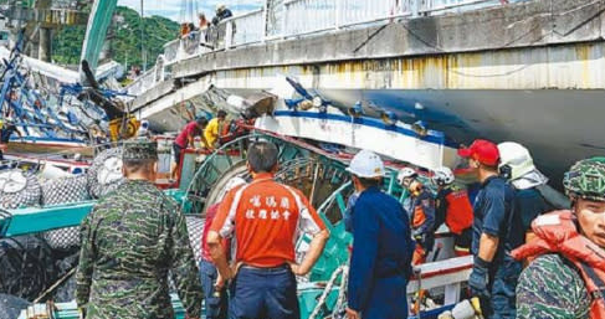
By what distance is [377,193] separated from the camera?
3.20 m

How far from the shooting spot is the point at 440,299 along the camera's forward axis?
19.1ft

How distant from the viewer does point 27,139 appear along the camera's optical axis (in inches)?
559

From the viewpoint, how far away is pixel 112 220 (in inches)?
100

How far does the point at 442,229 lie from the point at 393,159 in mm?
1112

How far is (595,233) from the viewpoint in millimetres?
1834

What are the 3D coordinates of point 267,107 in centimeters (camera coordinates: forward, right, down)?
(880, -69, -101)

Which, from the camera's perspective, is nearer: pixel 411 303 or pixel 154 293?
pixel 154 293

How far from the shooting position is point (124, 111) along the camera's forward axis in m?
16.2

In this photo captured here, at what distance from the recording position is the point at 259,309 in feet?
10.1

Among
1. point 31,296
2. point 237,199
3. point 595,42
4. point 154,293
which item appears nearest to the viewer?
point 154,293

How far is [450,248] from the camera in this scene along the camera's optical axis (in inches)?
261

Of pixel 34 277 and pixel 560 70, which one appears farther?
pixel 34 277

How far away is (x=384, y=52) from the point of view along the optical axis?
6302 millimetres

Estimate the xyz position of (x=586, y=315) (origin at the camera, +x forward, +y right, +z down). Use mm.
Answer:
(1738, 920, 503)

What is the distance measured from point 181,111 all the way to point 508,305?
11057mm

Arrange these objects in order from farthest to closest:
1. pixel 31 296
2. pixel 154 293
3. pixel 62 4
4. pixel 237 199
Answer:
pixel 62 4
pixel 31 296
pixel 237 199
pixel 154 293

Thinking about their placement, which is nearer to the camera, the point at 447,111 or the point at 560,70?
the point at 560,70

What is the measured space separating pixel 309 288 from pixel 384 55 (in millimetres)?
3272

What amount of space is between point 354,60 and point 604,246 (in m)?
5.44

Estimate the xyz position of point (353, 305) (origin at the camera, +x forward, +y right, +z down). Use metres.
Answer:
(3.16, 0.30, 0.92)

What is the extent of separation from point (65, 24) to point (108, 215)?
3483 cm

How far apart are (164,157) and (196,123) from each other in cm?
95
